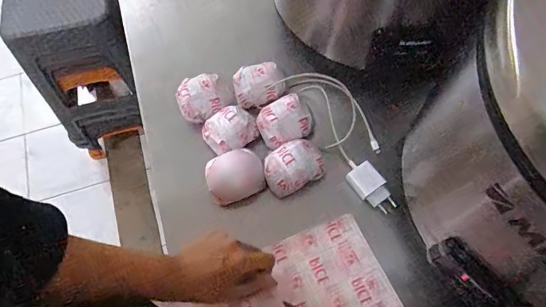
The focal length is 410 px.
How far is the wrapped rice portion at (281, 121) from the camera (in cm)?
64.8
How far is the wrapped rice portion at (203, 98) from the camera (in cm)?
66.4
